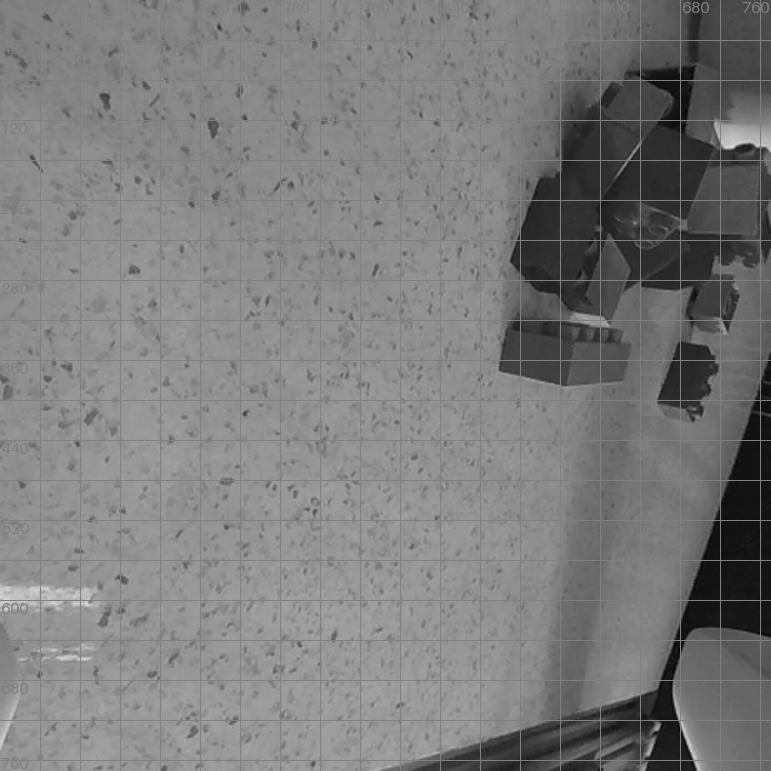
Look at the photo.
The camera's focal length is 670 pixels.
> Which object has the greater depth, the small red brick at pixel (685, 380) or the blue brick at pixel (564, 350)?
the small red brick
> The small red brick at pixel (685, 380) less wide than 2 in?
yes
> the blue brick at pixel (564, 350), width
about 1.0 in
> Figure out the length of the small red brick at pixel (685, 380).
about 2.1 in
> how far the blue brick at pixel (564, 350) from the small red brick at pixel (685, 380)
about 9.5 in
